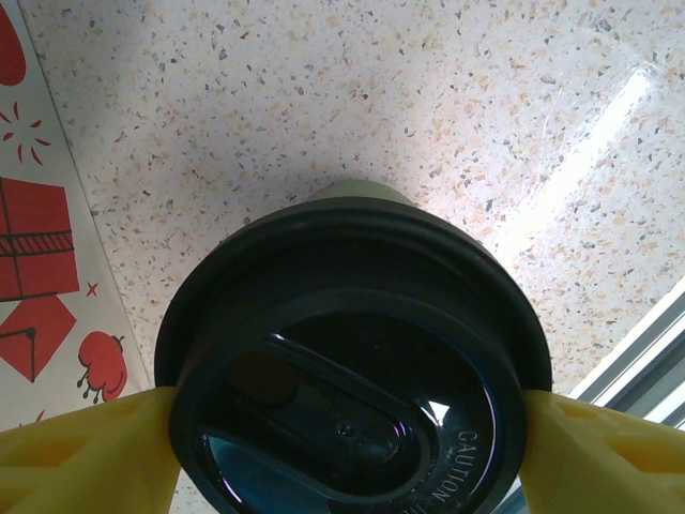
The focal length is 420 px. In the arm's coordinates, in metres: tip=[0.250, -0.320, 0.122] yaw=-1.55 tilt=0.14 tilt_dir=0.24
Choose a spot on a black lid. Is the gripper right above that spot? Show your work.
Black lid: pixel (353, 364)
Spot straight below the gripper: (348, 409)
Error right in the image: about 0.001 m
Error up in the image: about 0.019 m
Image right, in the arm's axes = (cos(yaw), sin(yaw)) = (cos(-1.55), sin(-1.55)) = (0.021, -1.000)
Image up, in the arm's axes = (-sin(yaw), cos(yaw)) = (1.000, 0.021)
Move = error right * image right + error up * image up = 0.001 * (0.021, -1.000) + 0.019 * (1.000, 0.021) = (0.019, -0.001) m
Target = tip + move = (0.250, -0.320) + (0.019, -0.001) = (0.269, -0.321) m
Length of the move = sqrt(0.019^2 + (-0.001)^2) = 0.019 m
Lined up (within 0.02 m)? 0.019 < 0.02, so yes
